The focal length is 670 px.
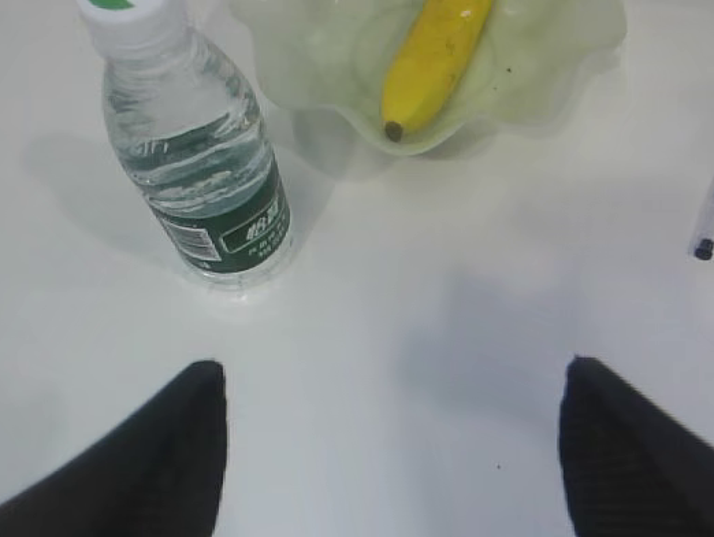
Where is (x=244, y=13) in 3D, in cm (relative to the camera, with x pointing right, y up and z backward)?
(-6.4, 14.5, -37.9)

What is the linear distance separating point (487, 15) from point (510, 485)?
28.2 centimetres

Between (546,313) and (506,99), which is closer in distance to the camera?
(546,313)

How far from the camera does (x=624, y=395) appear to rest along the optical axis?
0.101 m

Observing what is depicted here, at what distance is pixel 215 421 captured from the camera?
0.114 m

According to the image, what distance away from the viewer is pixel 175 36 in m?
0.214

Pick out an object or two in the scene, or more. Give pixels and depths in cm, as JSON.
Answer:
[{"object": "bottle", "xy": [194, 156], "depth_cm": 25.3}]

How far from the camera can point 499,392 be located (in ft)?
1.058

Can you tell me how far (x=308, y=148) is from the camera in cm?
39.2

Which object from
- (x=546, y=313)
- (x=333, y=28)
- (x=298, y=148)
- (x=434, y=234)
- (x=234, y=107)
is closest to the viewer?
(x=234, y=107)

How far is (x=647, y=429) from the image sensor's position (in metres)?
0.091

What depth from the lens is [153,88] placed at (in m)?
0.227

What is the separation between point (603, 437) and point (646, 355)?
0.253m

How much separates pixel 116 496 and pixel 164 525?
0.055 ft

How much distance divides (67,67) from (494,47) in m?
0.270

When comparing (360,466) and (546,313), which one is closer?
(360,466)

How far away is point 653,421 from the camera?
93 millimetres

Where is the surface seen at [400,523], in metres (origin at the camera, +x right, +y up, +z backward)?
(0.019, -0.110, -0.300)
